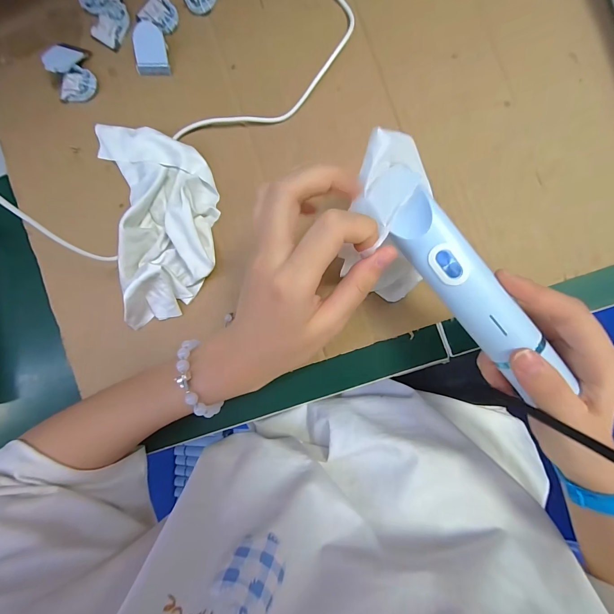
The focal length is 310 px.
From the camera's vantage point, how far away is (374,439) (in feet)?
0.97

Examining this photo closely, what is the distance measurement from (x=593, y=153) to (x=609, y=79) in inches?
2.16

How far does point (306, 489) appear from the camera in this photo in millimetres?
252

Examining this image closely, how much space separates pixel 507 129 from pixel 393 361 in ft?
0.68

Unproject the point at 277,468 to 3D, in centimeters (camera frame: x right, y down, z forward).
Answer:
(-2.6, 13.9, 26.9)

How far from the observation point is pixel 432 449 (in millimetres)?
291

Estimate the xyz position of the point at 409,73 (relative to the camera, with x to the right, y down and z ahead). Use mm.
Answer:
(84, -193, 258)

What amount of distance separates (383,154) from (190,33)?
240 mm

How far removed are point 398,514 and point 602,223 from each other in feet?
0.95

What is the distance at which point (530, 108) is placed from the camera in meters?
0.25

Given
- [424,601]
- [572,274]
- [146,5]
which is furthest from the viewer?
[146,5]

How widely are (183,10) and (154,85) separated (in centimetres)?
7.0

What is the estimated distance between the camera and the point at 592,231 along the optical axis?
248 mm

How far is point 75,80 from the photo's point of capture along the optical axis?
0.920 feet

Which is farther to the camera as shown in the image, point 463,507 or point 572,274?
point 463,507

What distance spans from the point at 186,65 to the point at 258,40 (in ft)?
0.22

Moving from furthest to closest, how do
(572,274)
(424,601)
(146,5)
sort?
(146,5) > (572,274) > (424,601)

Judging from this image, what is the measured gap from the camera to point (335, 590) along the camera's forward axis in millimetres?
195

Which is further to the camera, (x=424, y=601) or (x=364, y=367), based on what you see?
(x=364, y=367)

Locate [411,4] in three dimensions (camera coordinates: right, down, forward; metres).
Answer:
(0.086, -0.248, 0.257)

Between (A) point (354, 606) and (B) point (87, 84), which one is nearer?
(A) point (354, 606)

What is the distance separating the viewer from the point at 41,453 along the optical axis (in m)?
0.22

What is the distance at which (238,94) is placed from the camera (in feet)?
0.90
